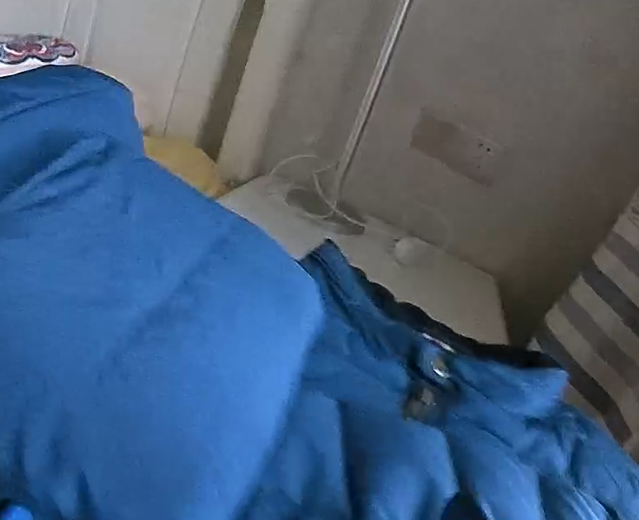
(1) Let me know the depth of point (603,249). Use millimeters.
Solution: 694 millimeters.
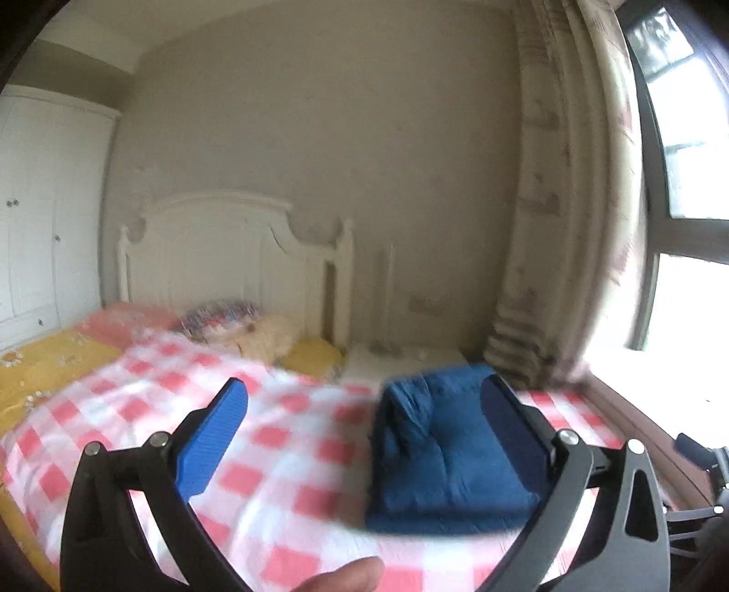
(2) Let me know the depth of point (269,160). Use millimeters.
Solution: 1135 millimeters.
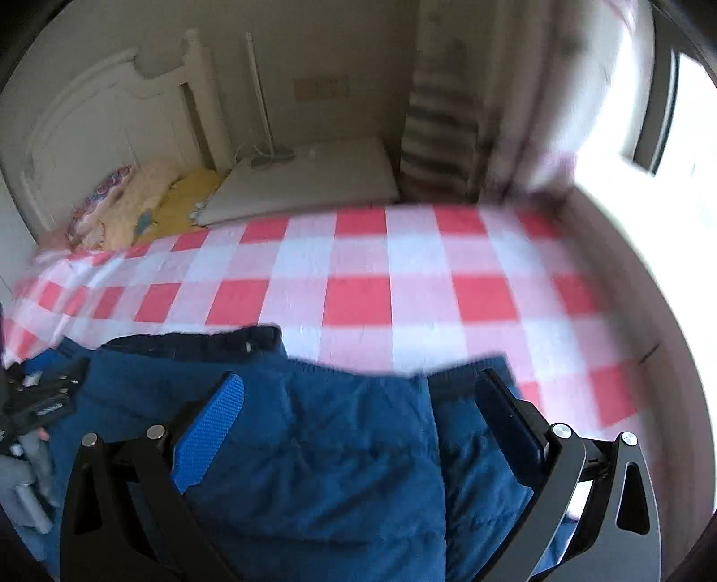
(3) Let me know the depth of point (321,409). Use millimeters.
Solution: 153 millimeters.
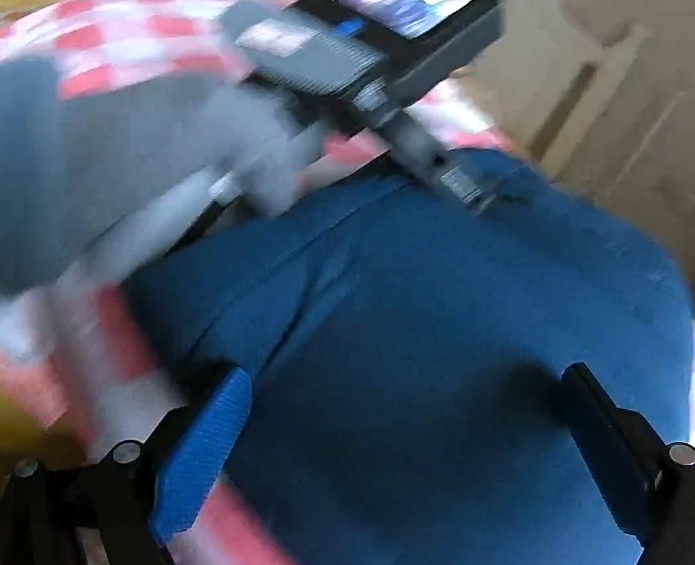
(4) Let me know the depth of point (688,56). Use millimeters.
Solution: 701 millimeters.
